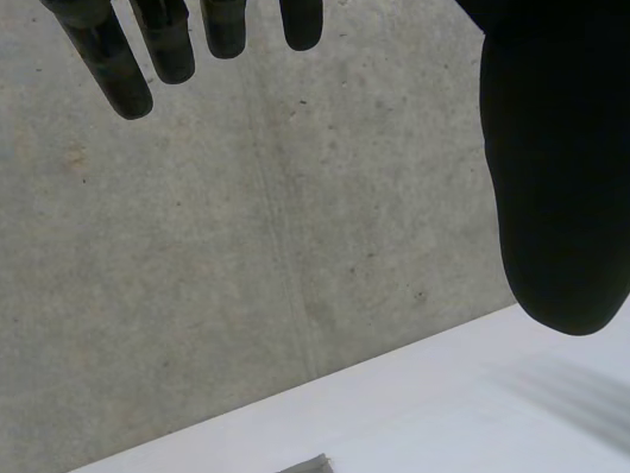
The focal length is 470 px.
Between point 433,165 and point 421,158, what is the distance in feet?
0.086

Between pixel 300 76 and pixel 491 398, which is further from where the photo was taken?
pixel 300 76

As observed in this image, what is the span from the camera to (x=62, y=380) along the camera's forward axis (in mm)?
623

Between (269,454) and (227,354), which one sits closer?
(269,454)

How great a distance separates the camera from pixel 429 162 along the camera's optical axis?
2.561 feet

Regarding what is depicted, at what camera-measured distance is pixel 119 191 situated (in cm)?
62.5

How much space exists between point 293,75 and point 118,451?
23.30 inches

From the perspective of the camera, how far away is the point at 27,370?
60.8 centimetres

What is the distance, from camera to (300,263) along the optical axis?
71.9 cm

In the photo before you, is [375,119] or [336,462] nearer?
[336,462]

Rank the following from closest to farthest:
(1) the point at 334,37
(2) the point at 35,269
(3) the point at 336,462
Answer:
(3) the point at 336,462 < (2) the point at 35,269 < (1) the point at 334,37

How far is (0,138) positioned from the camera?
22.62 inches

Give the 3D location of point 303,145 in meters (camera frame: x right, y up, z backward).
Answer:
(-0.017, 0.138, -0.705)

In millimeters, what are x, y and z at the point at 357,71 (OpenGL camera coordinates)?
(66, 258, -724)

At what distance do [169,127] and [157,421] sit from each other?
1.361ft

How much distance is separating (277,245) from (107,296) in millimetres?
245

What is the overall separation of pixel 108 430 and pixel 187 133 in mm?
426

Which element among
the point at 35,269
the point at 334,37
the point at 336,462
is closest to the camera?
the point at 336,462

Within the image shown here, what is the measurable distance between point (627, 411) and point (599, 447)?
0.244 ft

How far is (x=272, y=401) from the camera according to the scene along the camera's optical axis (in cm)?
69.9

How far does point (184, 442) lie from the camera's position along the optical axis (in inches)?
25.00

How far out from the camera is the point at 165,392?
66.9cm

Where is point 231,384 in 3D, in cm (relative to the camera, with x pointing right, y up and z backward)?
(-12.5, -22.0, -69.9)
